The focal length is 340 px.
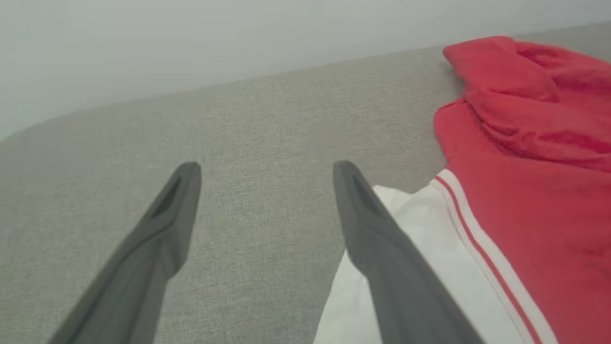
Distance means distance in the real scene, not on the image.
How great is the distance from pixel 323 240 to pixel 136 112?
1.000 ft

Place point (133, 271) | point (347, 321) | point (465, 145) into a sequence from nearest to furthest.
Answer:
point (133, 271) → point (347, 321) → point (465, 145)

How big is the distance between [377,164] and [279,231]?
10.6cm

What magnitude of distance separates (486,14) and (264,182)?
62.4 cm

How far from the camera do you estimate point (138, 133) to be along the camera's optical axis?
1.204 ft

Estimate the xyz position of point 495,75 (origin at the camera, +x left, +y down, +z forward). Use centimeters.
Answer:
(-17.9, -9.2, 32.3)

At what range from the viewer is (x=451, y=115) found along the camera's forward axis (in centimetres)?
32.6

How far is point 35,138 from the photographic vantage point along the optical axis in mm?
387

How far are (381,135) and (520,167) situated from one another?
0.376 ft

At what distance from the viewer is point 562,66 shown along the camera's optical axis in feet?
1.047

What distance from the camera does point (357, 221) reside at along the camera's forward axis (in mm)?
86

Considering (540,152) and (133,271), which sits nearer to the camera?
(133,271)

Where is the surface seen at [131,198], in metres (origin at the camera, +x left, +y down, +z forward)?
(0.158, 0.024, 0.291)

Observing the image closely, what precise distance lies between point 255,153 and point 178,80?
379mm

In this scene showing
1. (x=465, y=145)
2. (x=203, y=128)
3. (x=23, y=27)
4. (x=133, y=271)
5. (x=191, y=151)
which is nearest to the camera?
(x=133, y=271)

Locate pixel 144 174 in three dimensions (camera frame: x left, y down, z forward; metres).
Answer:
(0.157, 0.003, 0.312)

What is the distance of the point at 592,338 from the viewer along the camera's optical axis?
19.5cm

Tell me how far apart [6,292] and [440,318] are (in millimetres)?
312

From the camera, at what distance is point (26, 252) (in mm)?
259

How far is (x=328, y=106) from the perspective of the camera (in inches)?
14.59

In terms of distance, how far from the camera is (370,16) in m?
0.606

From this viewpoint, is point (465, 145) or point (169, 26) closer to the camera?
point (465, 145)
